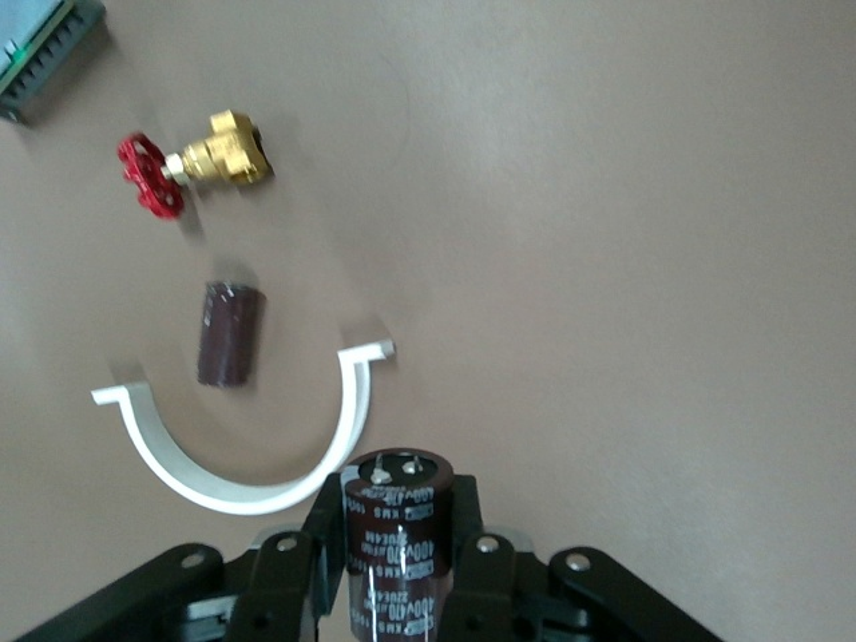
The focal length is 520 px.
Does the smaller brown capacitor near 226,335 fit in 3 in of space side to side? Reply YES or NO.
YES
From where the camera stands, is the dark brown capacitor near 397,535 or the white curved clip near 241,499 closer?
the dark brown capacitor
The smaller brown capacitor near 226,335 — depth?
31.0 cm
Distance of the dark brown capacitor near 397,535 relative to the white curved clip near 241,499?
23.3 cm
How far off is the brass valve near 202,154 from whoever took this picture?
29.9 cm
